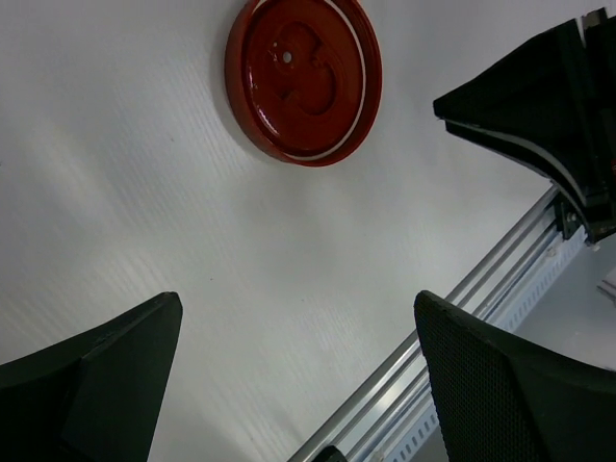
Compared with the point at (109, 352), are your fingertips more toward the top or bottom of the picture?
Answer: top
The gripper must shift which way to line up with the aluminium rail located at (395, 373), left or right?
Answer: right
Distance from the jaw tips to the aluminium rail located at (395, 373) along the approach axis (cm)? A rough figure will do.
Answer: 9
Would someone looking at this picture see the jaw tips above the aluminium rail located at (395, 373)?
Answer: yes
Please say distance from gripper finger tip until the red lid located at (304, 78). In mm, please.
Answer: 182
